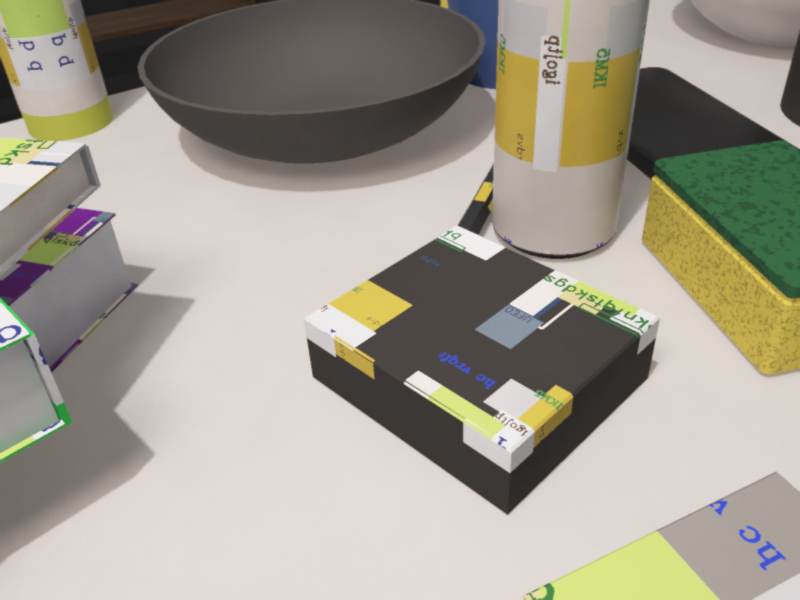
Operator: Give me the range from the camera to pixel 92,554. Give it in mm. Answer in JSON.
Robot: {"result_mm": 211}
Operator: How far does the bowl at 313,75 sit from the sponge at 735,242, in mm? Answer in JSON.
Robot: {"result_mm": 295}
Operator: depth of the sponge at 735,242
Give it in mm. Answer in JSON.
Robot: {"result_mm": 255}
Operator: Range to the box at 482,360, in mm? Answer in JSON.
Robot: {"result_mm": 227}
